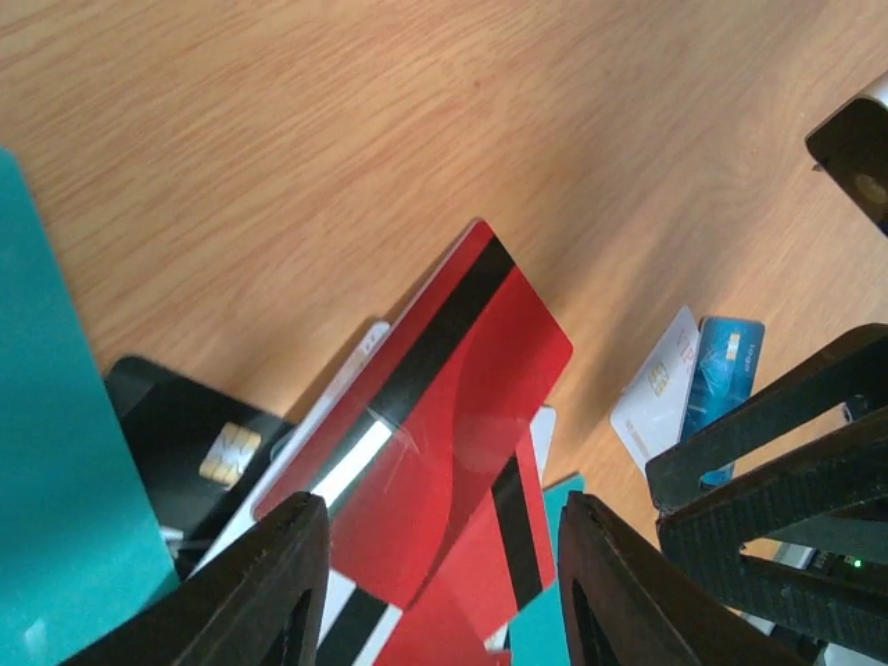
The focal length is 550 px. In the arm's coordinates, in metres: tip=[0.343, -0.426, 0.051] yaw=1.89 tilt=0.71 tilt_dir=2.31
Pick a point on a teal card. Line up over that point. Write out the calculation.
Teal card: at (85, 561)
Spot straight below the gripper: (354, 458)
Offset right in the picture ≈ -0.051 m
Offset up in the picture ≈ -0.007 m
Picture right, in the arm's axes = (cos(yaw), sin(yaw)) = (cos(1.89), sin(1.89)) = (-0.314, 0.949)
Picture up, in the arm's axes = (-sin(yaw), cos(yaw)) = (-0.949, -0.314)
Move = offset right × picture right + offset up × picture up = -0.051 × (-0.314, 0.949) + (-0.007) × (-0.949, -0.314) = (0.023, -0.046) m
Target = tip + move = (0.343, -0.426) + (0.023, -0.046) = (0.366, -0.472) m
Length of the move = √(0.023² + (-0.046)²) = 0.051 m
Lined up before the move (within 0.02 m)? 0.051 ≥ 0.02, so no
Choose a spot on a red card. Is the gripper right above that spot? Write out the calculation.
Red card: at (464, 371)
Spot straight below the gripper: (354, 458)
Offset right in the picture ≈ 0.032 m
Offset up in the picture ≈ 0.015 m
Picture right, in the arm's axes = (cos(yaw), sin(yaw)) = (cos(1.89), sin(1.89)) = (-0.314, 0.949)
Picture up, in the arm's axes = (-sin(yaw), cos(yaw)) = (-0.949, -0.314)
Move = offset right × picture right + offset up × picture up = 0.032 × (-0.314, 0.949) + 0.015 × (-0.949, -0.314) = (-0.024, 0.026) m
Target = tip + move = (0.343, -0.426) + (-0.024, 0.026) = (0.319, -0.400) m
Length of the move = √((-0.024)² + 0.026²) = 0.035 m
Lined up (within 0.02 m)? 0.035 ≥ 0.02, so no
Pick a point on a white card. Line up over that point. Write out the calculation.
White card: at (648, 412)
Spot straight below the gripper: (354, 458)
Offset right in the picture ≈ 0.119 m
Offset up in the picture ≈ -0.014 m (measured in the arm's xy plane; from this camera angle, the point appears above the landing spot)
Picture right, in the arm's axes = (cos(yaw), sin(yaw)) = (cos(1.89), sin(1.89)) = (-0.314, 0.949)
Picture up, in the arm's axes = (-sin(yaw), cos(yaw)) = (-0.949, -0.314)
Move = offset right × picture right + offset up × picture up = 0.119 × (-0.314, 0.949) + (-0.014) × (-0.949, -0.314) = (-0.024, 0.117) m
Target = tip + move = (0.343, -0.426) + (-0.024, 0.117) = (0.319, -0.309) m
Length of the move = √((-0.024)² + 0.117²) = 0.119 m
Lined up before the move (within 0.02 m)? 0.119 ≥ 0.02, so no
